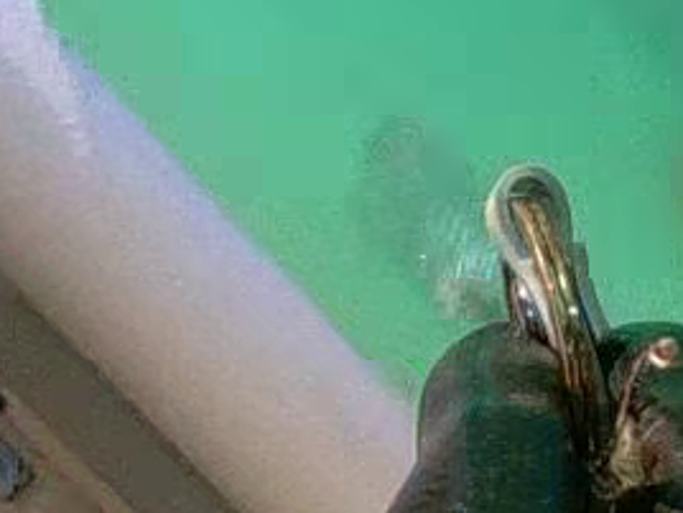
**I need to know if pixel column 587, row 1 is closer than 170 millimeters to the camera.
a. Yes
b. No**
a

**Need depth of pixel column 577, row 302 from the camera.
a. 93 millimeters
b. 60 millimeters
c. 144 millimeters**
a

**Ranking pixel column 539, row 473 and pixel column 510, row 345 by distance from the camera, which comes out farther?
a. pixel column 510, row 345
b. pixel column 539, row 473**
a

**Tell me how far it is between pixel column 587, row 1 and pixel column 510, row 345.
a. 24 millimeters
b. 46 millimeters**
b

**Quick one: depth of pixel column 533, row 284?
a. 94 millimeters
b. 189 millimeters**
a

